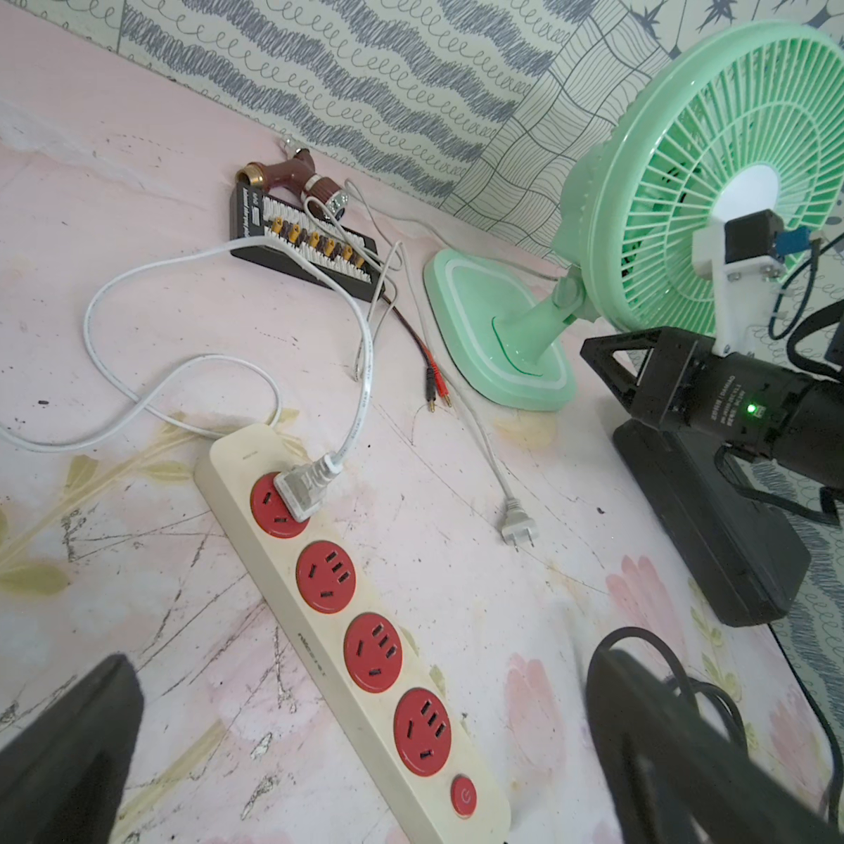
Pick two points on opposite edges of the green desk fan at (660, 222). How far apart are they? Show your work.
True span ≈ 15.8 cm
Opposite edges: (597, 145), (742, 323)
Apparent span = √((742 - 597)² + (323 - 145)²) = 230 px
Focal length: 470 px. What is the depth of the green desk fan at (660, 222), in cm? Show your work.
Depth = focal length × true span / apparent span = 470 × 15.8 / 230 = 32.3 cm
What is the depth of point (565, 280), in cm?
46.0
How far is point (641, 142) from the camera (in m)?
0.319
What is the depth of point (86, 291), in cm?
30.1
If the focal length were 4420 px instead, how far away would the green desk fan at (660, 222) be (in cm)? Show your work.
Depth = focal length × true span / apparent span = 4420 × 15.8 / 230 = 303.6 cm
